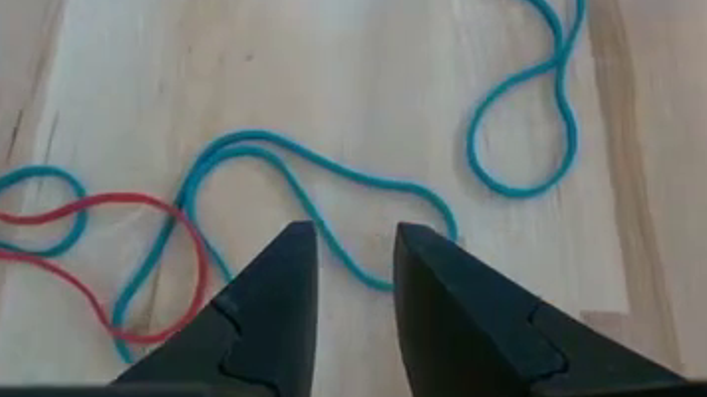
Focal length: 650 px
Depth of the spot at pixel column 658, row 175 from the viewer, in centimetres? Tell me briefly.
About 19.7cm.
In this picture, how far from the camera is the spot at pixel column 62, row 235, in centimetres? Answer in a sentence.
The depth is 18.8cm.
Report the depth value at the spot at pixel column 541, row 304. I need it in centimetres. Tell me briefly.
About 8.0cm from the camera.
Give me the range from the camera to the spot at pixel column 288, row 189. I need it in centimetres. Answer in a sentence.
That's 19.4cm.
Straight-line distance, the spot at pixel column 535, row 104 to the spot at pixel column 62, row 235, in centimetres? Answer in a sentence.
The distance is about 14.9cm.
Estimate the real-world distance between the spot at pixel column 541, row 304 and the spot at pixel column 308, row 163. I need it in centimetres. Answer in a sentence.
I'd say 12.4cm.
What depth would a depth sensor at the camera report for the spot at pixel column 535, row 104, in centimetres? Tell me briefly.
About 20.4cm from the camera.
